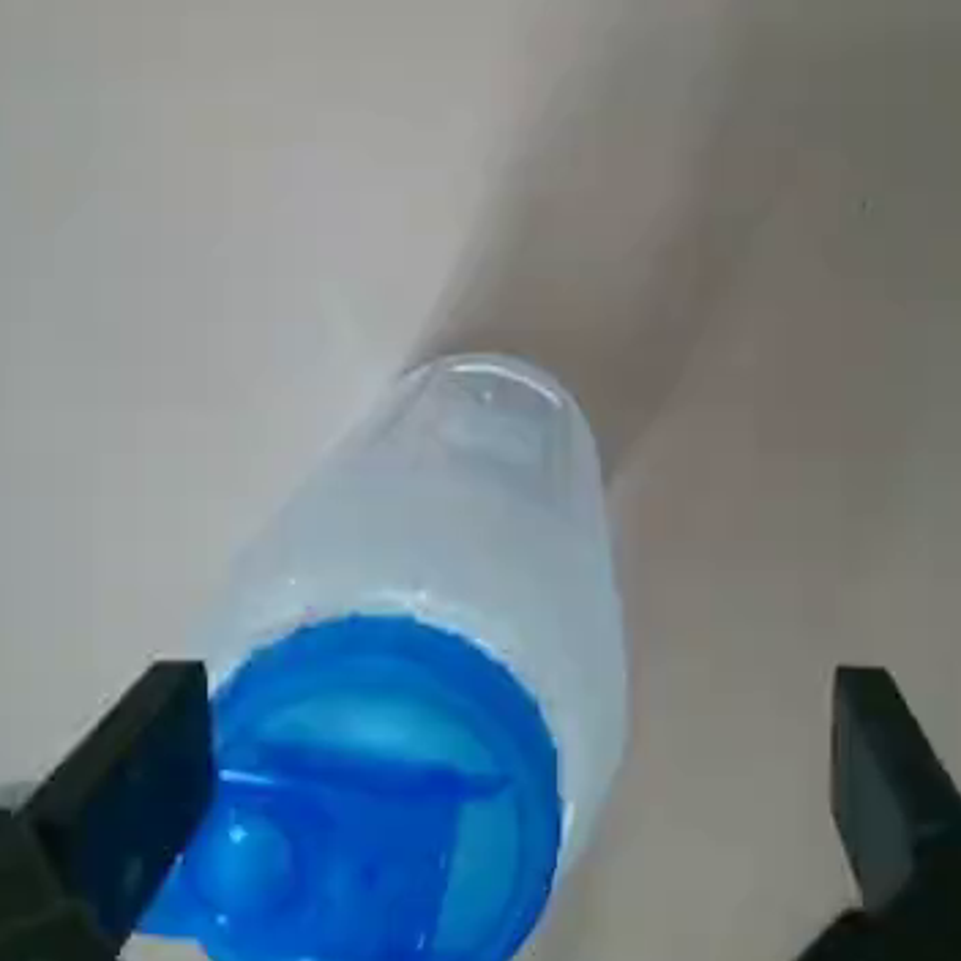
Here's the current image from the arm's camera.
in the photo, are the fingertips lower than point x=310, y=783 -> No.
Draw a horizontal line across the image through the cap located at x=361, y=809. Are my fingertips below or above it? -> In the image, the fingertips are above the cap located at x=361, y=809.
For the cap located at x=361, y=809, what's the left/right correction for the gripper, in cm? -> Compared with the fingertips, the cap located at x=361, y=809 sits off to the side by 2.4 centimetres to the left.
